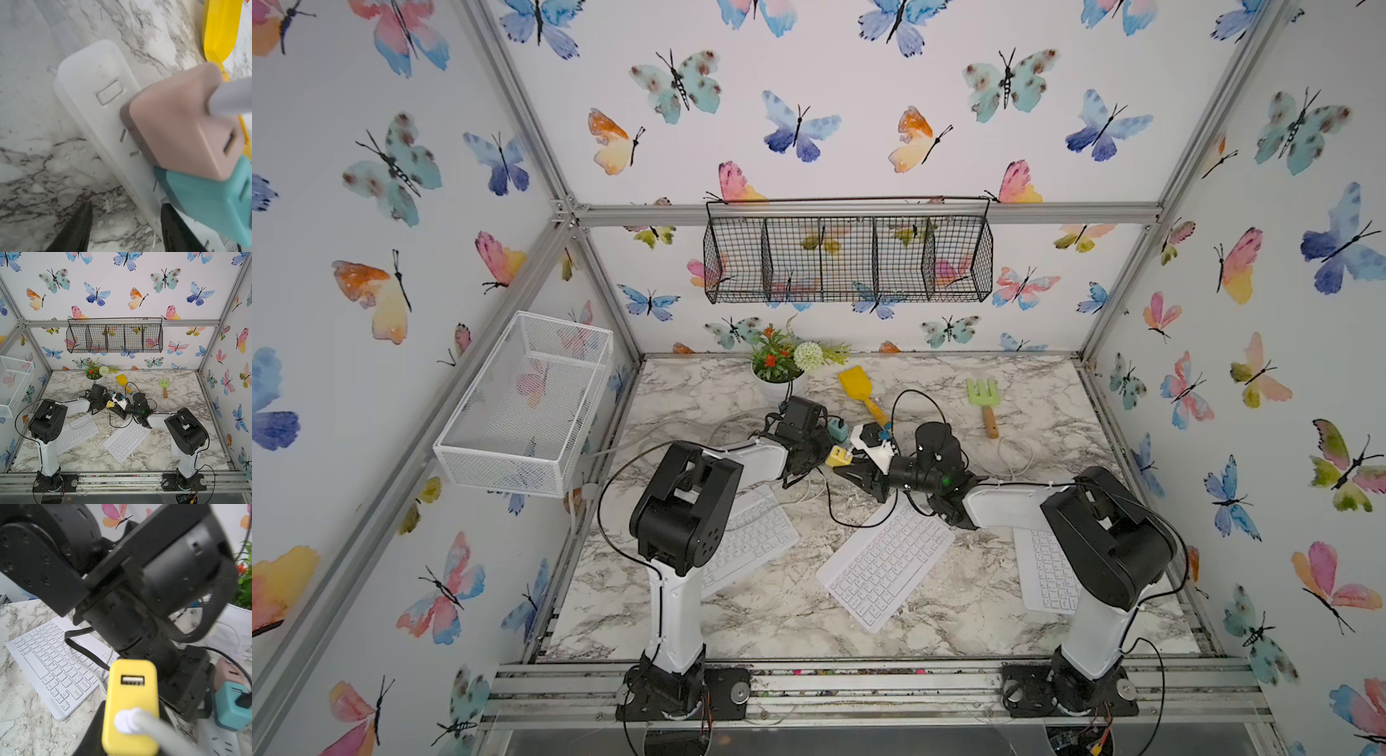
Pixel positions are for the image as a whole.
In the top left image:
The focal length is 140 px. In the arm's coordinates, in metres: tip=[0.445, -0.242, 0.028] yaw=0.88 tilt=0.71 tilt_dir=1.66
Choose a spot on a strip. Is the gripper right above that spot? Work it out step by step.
Strip: pixel (95, 87)
Where the gripper would land: (114, 199)
Error right in the image ≈ -0.017 m
Error up in the image ≈ 0.077 m
Image right, in the arm's axes = (cos(yaw), sin(yaw)) = (cos(0.88), sin(0.88)) = (0.637, 0.771)
Image up, in the arm's axes = (-sin(yaw), cos(yaw)) = (-0.771, 0.637)
Move = error right × image right + error up × image up = -0.017 × (0.637, 0.771) + 0.077 × (-0.771, 0.637) = (-0.070, 0.036) m
Goal = tip + move = (0.445, -0.242) + (-0.070, 0.036) = (0.375, -0.206) m
Length of the move = √((-0.070)² + 0.036²) = 0.079 m
Lined up (within 0.02 m)? 0.079 ≥ 0.02, so no
